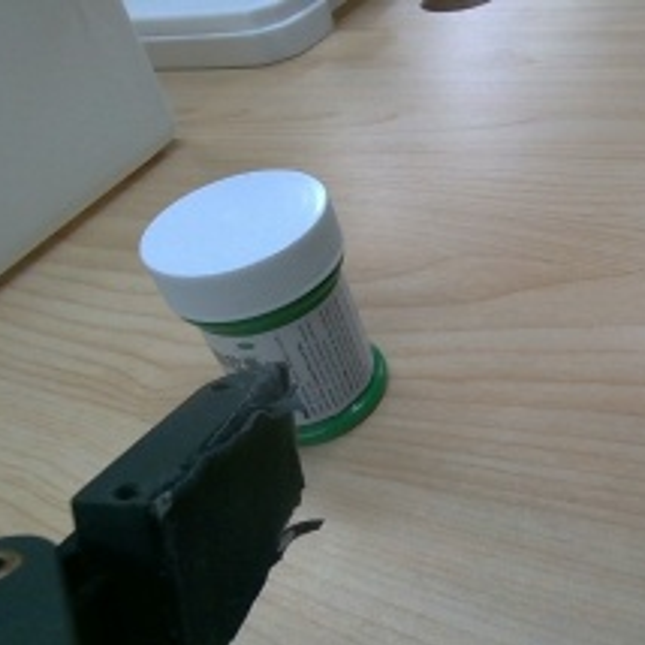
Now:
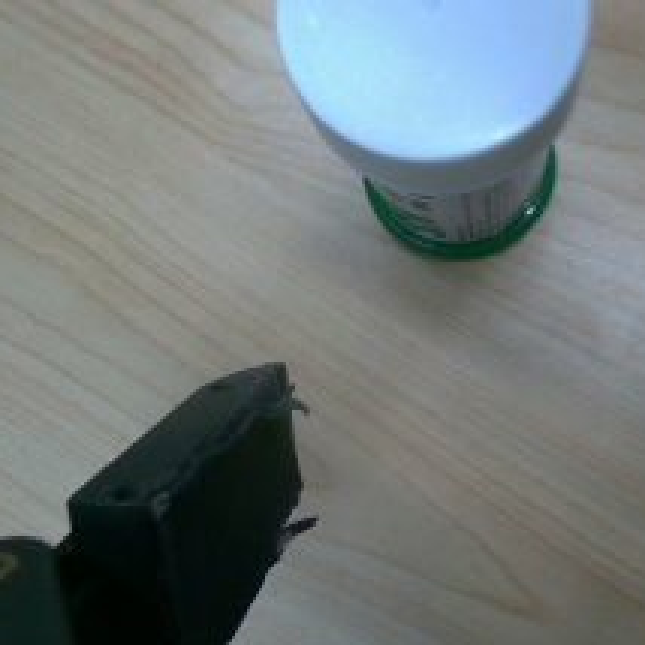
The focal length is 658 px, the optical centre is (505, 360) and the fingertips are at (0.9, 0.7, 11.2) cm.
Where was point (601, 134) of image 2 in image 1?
[420, 348]
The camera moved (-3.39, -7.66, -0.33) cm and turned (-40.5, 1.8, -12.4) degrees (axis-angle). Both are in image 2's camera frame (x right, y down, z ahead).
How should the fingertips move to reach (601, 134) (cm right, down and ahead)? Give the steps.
Same point in image 1: (420, 348)
Lens distortion: small
Without the rotation = (420, 348) rotated by (40.5, -1.8, 12.4) degrees = (435, -252)
Parallax in y = -252 − 134 = -386 px
Pixels from centre = -252 − 360 = -612 px
Depth = (focal length × move down − pixels from centre × move ahead) ÷ parallax = (658 × (-7.66) − (-612) × (-0.33)) ÷ (-386) = (-5040.28 − 201.96) ÷ (-386) = -5242.24 ÷ (-386) = 13.6 cm
Right of the camera = (x − centre x) × depth ÷ focal length = (601 − 505) × 13.6 ÷ 658 = 2.0 cm
Down from the camera = (y − centre y) × depth ÷ focal length = (134 − 360) × 13.6 ÷ 658 = -4.7 cm
Offset = (right, down, depth) − fingertips = (2.0, -4.7, 13.6) − (0.9, 0.7, 11.2) = (1.1, -5.4, 2.4) cm
Is that point where the fingertips would close? no
